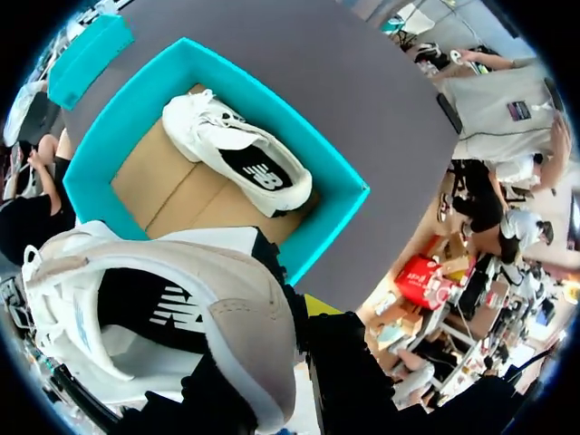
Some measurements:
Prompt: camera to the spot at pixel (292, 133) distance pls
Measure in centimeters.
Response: 23.4 cm

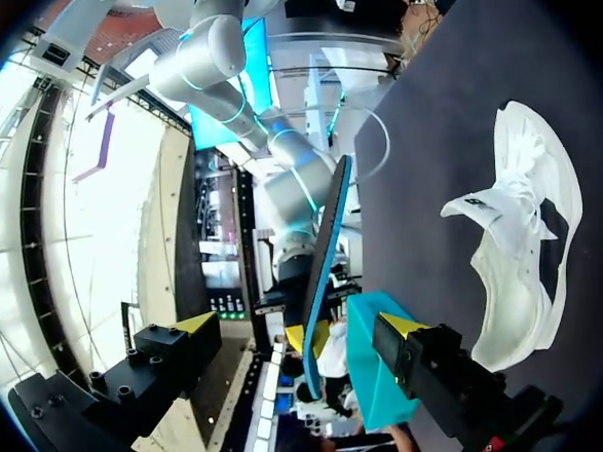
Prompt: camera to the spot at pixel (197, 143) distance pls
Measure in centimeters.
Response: 149.1 cm

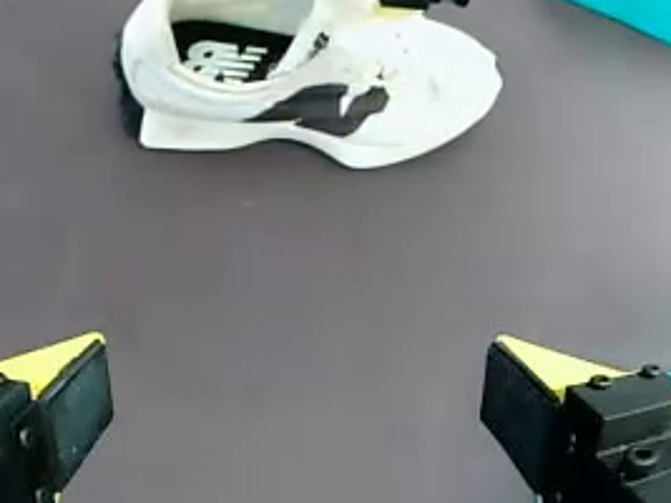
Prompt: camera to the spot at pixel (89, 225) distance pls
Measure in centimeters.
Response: 33.7 cm

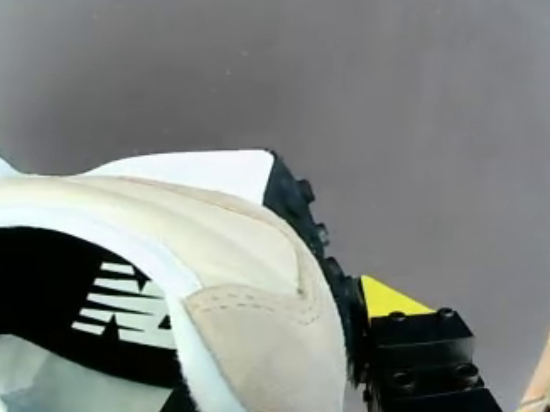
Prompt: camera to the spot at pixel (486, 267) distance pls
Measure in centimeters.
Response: 28.9 cm

